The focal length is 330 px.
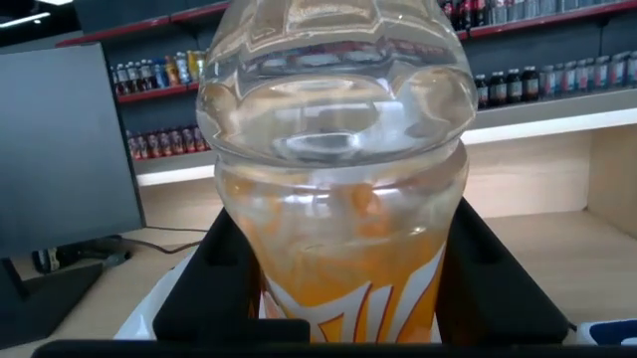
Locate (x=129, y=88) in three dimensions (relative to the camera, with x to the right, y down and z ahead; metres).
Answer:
(-0.939, -0.460, 1.621)

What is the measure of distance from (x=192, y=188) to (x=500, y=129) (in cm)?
52.2

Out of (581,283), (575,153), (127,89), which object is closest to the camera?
(581,283)

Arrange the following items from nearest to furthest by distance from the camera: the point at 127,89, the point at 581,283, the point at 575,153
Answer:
the point at 581,283 → the point at 575,153 → the point at 127,89

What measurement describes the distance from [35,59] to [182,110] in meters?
1.52

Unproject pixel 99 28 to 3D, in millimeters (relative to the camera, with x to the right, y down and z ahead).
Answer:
(-1132, -787, 1673)

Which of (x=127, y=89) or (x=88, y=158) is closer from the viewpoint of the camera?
(x=88, y=158)

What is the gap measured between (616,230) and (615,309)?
6.80 inches

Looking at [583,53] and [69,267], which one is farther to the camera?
[583,53]

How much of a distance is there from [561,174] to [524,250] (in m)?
0.16

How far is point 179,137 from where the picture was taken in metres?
1.83

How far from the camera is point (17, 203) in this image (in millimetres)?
477

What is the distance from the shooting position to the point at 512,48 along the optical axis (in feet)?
5.59

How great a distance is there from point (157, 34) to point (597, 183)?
1.92 m

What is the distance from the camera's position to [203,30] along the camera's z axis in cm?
172.7

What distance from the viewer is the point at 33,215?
479 mm

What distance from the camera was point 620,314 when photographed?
1.077 ft

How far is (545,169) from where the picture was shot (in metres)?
0.52

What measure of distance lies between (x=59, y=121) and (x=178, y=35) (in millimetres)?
1473

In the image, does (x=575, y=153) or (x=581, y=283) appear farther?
(x=575, y=153)

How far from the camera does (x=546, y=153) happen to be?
0.51 meters

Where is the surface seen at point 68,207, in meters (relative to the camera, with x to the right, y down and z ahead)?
(-0.371, 0.041, 0.481)

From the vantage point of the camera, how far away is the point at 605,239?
0.44 m
